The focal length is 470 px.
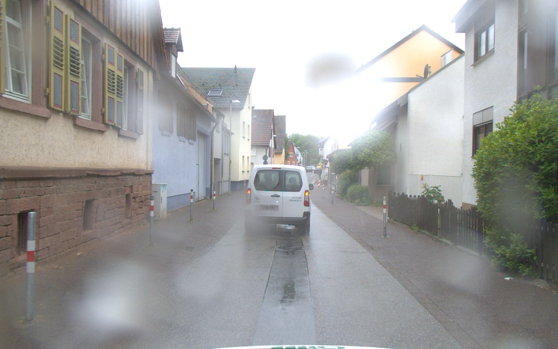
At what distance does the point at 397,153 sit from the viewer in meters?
24.9

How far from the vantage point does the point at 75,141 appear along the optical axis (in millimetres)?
7882

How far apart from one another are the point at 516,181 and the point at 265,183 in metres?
6.45

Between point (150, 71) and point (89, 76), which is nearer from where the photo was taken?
point (89, 76)

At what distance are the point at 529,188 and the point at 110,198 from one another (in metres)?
7.58

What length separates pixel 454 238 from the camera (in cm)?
988

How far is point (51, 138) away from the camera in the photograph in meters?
7.02

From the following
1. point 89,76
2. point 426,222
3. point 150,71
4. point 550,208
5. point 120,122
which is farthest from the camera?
point 150,71

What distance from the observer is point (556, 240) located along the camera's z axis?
20.1ft

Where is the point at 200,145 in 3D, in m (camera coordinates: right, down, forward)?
(-4.48, -1.36, 25.41)

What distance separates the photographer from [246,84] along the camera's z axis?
4186 centimetres

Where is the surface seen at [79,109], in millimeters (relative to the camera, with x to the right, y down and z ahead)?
(-3408, -992, 7833)

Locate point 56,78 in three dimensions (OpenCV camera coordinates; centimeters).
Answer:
(-337, -131, 696)

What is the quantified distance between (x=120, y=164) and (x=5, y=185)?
14.8 ft

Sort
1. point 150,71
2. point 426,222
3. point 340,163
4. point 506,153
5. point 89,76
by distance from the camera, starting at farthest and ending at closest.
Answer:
1. point 340,163
2. point 150,71
3. point 426,222
4. point 89,76
5. point 506,153

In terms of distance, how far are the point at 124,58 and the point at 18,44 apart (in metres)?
3.53

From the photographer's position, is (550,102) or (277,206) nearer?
(550,102)

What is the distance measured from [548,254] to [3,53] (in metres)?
7.42

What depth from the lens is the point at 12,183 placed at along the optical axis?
5.89 m

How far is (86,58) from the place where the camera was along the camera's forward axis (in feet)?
29.9

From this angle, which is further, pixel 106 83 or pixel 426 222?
pixel 426 222

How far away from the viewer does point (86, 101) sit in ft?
29.4

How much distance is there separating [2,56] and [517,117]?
7.35 m
